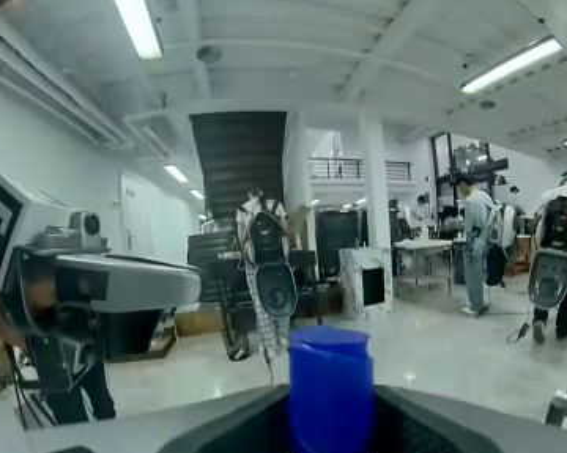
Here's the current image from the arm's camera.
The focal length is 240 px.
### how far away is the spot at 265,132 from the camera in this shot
about 3.71 m

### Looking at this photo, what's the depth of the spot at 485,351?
about 1.30 m

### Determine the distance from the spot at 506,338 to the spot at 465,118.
about 3.75 m

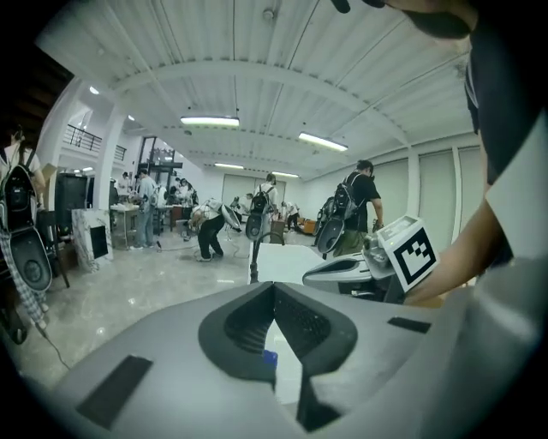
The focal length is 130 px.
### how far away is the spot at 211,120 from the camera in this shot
about 2.01 m

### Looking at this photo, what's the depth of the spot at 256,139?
about 3.42 m

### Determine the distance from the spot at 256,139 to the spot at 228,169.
about 2.16 m

